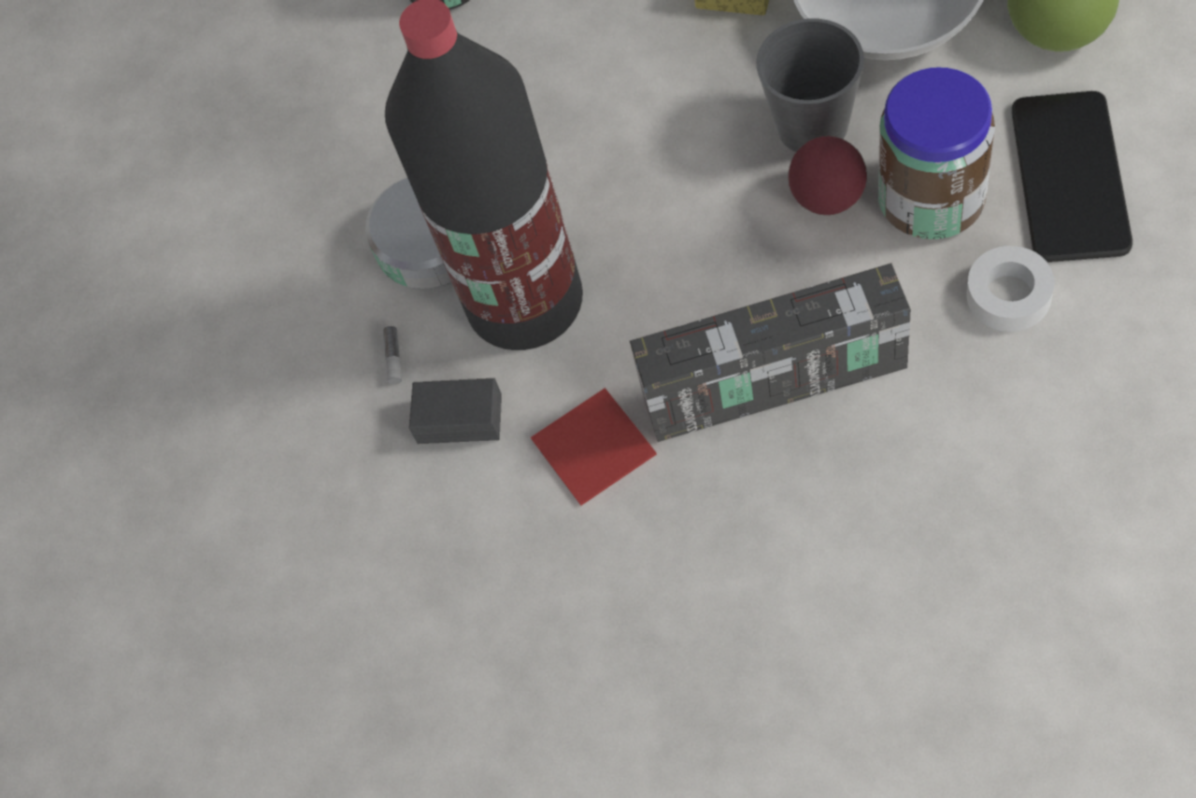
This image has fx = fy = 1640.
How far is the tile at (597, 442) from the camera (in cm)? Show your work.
Physical size ~ 6.3 cm
Edges: (556, 471), (631, 420)
Size in the image = sqrt((631 - 556)**2 + (471 - 420)**2) = 91 px
Depth = focal length * physical size / size in the image = 1640 * 6.3 / 91 = 113.5 cm
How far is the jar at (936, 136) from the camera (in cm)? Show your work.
Physical size ~ 12.2 cm
Edges: (934, 239), (938, 68)
Size in the image = sqrt((938 - 934)**2 + (239 - 68)**2) = 171 px
Depth = focal length * physical size / size in the image = 1640 * 12.2 / 171 = 117.0 cm
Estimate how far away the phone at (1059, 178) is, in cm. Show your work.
Physical size ~ 7.0 cm
Edges: (1022, 184), (1120, 169)
Size in the image = sqrt((1120 - 1022)**2 + (184 - 169)**2) = 99 px
Depth = focal length * physical size / size in the image = 1640 * 7.0 / 99 = 116.0 cm
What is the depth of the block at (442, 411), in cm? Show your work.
Physical size ~ 6.3 cm
Edges: (410, 413), (500, 408)
Size in the image = sqrt((500 - 410)**2 + (413 - 408)**2) = 90 px
Depth = focal length * physical size / size in the image = 1640 * 6.3 / 90 = 114.8 cm
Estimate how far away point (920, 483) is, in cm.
109.3
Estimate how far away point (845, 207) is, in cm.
117.1
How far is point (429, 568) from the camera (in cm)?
111.5
